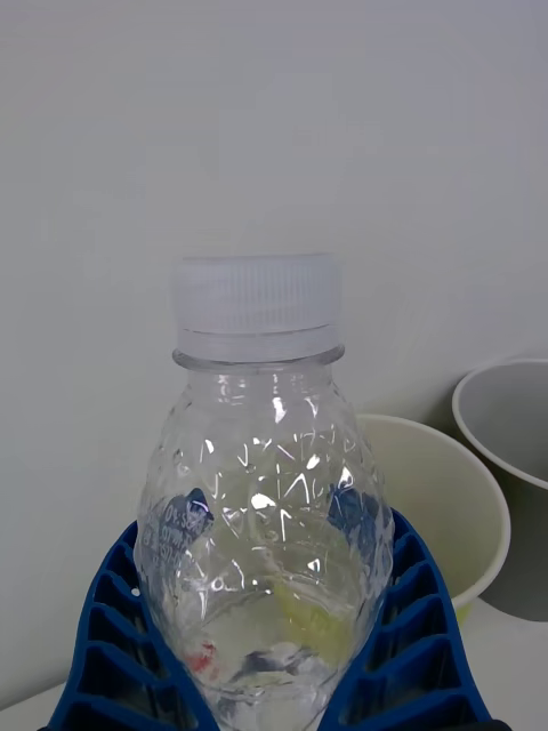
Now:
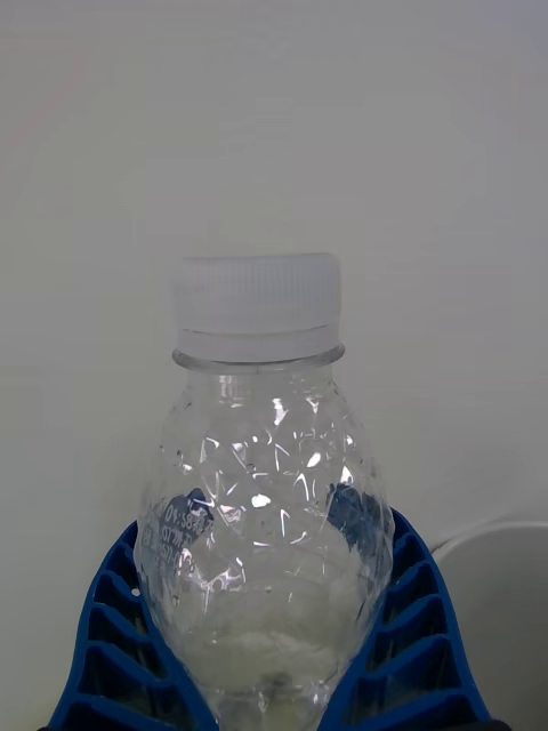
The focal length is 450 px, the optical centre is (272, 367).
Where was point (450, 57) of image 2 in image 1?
[502, 62]
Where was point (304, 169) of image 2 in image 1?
[412, 145]
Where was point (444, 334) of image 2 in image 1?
[483, 236]
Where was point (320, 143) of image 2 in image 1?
[422, 128]
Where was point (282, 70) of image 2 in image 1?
[406, 90]
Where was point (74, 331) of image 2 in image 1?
[297, 243]
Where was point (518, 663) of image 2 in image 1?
[512, 442]
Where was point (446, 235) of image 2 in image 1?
[490, 175]
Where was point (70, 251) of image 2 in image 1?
[299, 202]
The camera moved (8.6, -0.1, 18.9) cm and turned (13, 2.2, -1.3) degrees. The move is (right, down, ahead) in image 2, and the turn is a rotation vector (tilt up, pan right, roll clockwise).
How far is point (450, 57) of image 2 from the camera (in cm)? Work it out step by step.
Same point in image 1: (502, 62)
Lens distortion: small
Corrected for the turn = (502, 62) rotated by (-13, -2.2, 1.3) degrees = (462, 201)
Disparity in y = 201 − 57 = 144 px
Pixels from centre = 201 − 367 = -166 px
Depth = (focal length × move down − pixels from centre × move ahead) / disparity = (450 × (-0.1) − (-166) × 18.9) / 144 = (-45 − (-3137.4)) / 144 = 3092.4 / 144 = 21.5 cm
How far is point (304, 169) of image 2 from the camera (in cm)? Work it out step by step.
Same point in image 1: (412, 145)
Lens distortion: small
Corrected for the turn = (412, 145) rotated by (-13, -2.2, 1.3) degrees = (387, 265)
Disparity in y = 265 − 169 = 96 px
Pixels from centre = 265 − 367 = -102 px
Depth = (focal length × move down − pixels from centre × move ahead) / disparity = (450 × (-0.1) − (-102) × 18.9) / 96 = (-45 − (-1927.8)) / 96 = 1882.8 / 96 = 19.6 cm
